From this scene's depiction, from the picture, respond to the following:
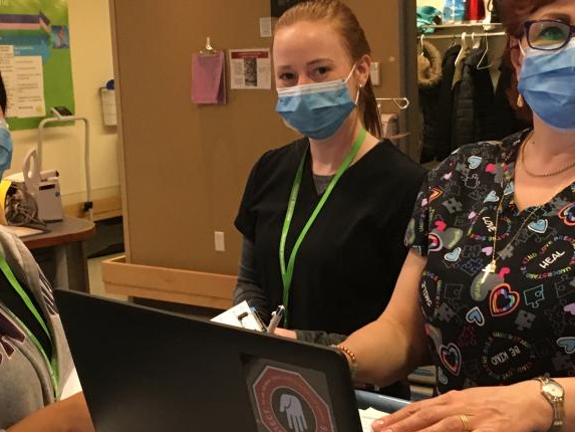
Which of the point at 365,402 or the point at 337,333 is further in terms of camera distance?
the point at 337,333

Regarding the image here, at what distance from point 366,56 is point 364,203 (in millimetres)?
422

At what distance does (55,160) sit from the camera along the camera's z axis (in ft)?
20.6

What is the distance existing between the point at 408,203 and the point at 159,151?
3.01 m

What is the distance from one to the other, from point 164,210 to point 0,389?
11.0 ft

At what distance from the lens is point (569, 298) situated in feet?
4.12

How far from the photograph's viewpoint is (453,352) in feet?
4.62

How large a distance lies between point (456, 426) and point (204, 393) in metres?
0.34

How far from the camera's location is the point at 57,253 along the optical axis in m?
3.60

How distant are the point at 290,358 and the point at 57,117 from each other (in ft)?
18.8

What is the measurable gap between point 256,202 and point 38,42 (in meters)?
4.75

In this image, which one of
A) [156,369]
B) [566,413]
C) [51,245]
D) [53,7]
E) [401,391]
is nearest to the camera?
[156,369]

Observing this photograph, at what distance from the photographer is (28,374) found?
4.45 feet

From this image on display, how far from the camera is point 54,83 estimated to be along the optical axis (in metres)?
6.25

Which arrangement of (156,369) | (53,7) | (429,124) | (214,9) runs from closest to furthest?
(156,369), (214,9), (429,124), (53,7)

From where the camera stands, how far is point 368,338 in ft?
4.80

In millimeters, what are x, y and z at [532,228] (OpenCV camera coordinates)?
(397, 20, 1353)

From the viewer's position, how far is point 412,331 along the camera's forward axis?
5.00 ft

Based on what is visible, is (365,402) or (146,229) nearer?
(365,402)

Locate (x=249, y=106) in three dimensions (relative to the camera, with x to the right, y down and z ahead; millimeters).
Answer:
(-193, -552, 4200)

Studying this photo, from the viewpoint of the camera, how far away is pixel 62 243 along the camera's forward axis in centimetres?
353

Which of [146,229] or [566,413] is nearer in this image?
[566,413]

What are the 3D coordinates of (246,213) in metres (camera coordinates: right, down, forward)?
(-0.10, -0.01, 2.00)
